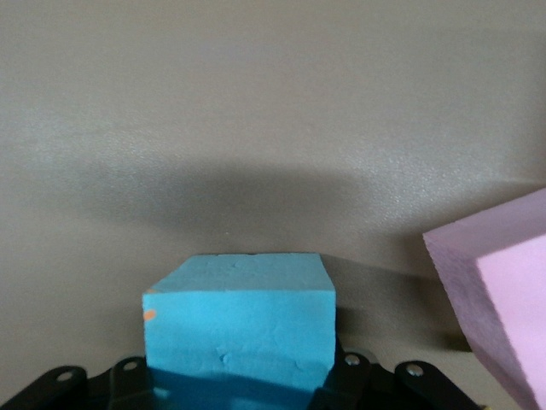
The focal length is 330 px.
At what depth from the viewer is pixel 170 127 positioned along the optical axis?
16.7cm

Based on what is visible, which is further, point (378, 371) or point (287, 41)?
point (287, 41)

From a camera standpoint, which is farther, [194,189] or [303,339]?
[194,189]

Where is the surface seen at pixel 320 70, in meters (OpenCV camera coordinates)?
(0.021, -0.064, 0.155)

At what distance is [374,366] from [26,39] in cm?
23.4

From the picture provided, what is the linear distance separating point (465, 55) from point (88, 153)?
19.0 cm

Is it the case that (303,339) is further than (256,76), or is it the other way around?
(256,76)

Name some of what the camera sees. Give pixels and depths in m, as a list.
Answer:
- pink block [499,291]: 0.092 m
- light blue block [241,319]: 0.103 m

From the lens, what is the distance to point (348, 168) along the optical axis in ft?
0.506

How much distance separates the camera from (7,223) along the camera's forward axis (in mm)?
184

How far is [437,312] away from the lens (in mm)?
150

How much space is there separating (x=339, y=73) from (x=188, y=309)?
12.1 centimetres

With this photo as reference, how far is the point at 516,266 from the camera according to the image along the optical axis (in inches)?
3.58

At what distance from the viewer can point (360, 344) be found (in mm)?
156

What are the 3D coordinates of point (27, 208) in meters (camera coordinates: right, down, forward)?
(-0.138, 0.001, 0.182)

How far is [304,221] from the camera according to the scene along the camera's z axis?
15.8 cm

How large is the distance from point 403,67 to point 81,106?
0.538 ft

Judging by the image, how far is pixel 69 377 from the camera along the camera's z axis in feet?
0.337
